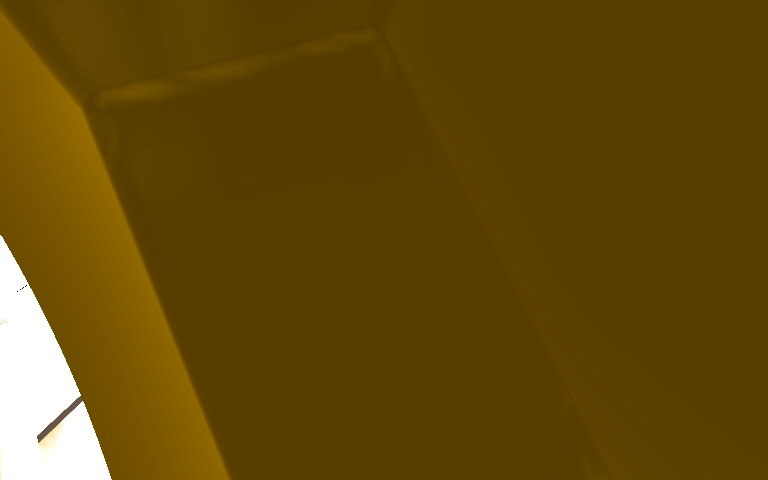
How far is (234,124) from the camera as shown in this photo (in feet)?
0.136

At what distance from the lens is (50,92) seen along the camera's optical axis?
0.029 metres

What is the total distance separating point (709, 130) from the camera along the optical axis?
21 mm

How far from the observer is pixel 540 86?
30 mm

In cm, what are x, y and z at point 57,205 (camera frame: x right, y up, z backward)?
(-1.6, 0.2, -2.1)

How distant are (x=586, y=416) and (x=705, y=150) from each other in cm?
2.8

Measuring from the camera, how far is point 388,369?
39 mm

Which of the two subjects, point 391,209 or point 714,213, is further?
point 391,209

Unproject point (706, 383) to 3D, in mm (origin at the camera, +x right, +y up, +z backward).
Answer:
(21, -9, -27)

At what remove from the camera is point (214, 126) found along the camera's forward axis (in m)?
0.041

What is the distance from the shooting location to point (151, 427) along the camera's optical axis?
0.021 metres

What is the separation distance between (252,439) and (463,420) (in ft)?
0.062

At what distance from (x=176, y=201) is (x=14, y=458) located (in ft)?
0.095

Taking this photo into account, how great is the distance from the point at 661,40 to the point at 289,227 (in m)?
0.031

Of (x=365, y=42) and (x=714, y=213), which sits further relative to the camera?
(x=365, y=42)

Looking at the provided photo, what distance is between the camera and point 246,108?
4.2 centimetres

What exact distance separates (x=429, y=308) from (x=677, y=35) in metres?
0.028

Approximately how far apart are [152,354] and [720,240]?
34mm

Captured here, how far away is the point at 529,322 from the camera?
0.139ft

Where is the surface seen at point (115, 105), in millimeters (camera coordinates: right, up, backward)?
(-25, 12, -39)

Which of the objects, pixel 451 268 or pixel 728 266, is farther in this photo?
pixel 451 268
